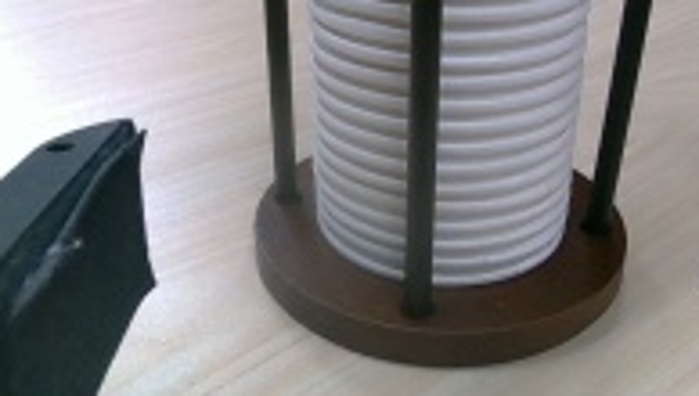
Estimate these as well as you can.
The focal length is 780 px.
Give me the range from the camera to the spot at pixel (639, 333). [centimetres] It's roughly 20.6 cm from the lens.
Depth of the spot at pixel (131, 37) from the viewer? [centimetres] Roughly 38.9 cm.
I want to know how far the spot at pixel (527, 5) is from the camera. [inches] It's 6.6 in away.
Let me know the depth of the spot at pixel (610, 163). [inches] Approximately 8.3 in.
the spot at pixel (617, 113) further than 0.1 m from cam Yes
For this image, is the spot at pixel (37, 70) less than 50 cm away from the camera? Yes
